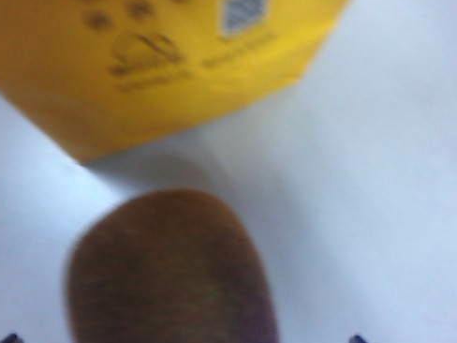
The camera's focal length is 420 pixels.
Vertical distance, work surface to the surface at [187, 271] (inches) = 2
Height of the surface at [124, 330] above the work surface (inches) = 2
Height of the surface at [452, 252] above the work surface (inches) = 0
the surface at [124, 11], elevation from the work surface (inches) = 4
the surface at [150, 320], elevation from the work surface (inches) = 2
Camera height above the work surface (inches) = 6
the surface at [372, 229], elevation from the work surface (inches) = 0
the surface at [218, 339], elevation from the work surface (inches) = 2
